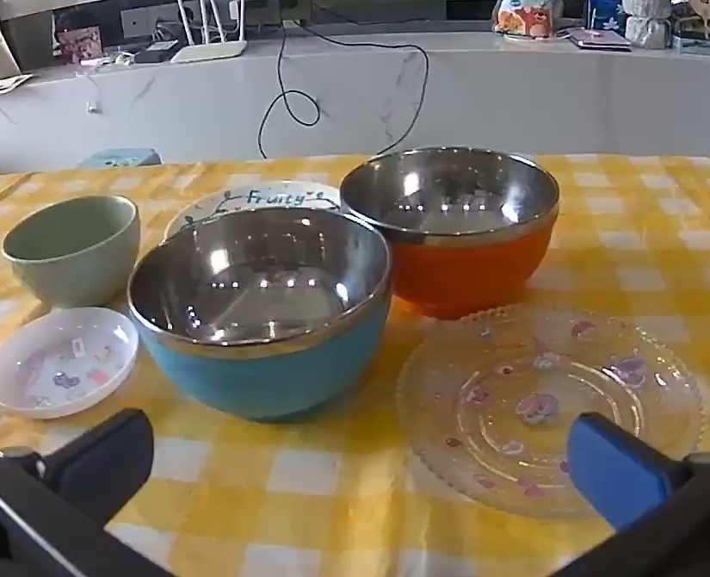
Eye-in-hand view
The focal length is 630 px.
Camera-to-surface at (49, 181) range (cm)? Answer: 65.7 cm
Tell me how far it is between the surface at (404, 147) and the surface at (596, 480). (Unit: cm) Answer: 156.4 cm
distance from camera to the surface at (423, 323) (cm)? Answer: 38.8 cm
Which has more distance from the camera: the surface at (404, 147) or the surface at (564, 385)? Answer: the surface at (404, 147)
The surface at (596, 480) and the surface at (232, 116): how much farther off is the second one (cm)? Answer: 151.4 cm
